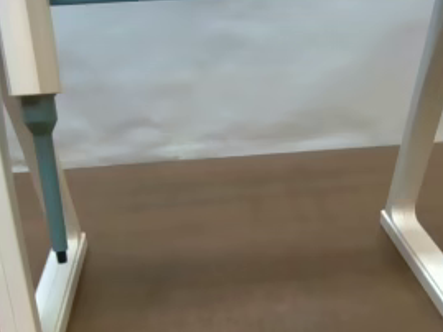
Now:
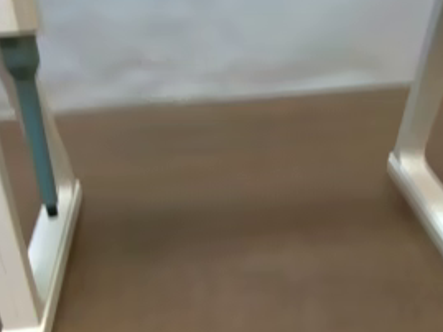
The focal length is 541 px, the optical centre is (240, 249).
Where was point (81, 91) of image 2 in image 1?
[88, 148]
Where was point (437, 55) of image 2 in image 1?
[423, 117]
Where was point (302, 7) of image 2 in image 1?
[298, 73]
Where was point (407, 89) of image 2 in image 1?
[397, 149]
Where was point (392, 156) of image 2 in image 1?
[384, 212]
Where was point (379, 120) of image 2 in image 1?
[372, 178]
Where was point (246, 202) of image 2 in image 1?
[244, 254]
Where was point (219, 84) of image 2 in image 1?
[220, 143]
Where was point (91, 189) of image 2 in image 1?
[96, 242]
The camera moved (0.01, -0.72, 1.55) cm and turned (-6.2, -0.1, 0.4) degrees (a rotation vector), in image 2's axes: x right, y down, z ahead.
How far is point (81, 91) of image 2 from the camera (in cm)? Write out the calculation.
Same point in image 1: (88, 148)
Lens distortion: small
With the camera's turn undone = (88, 148) rotated by (6.2, 0.1, -0.4) degrees = (84, 87)
Shift in y = 87 - 91 = -4 px, too small to triangulate
Estimated depth ~ 58.3 cm
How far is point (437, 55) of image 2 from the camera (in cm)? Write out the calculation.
Same point in image 1: (423, 117)
Lens distortion: small
With the camera's turn undone = (423, 117) rotated by (6.2, 0.1, -0.4) degrees = (429, 52)
Shift in x = 429 - 437 = -8 px, too small to triangulate
Estimated depth ~ 37.2 cm
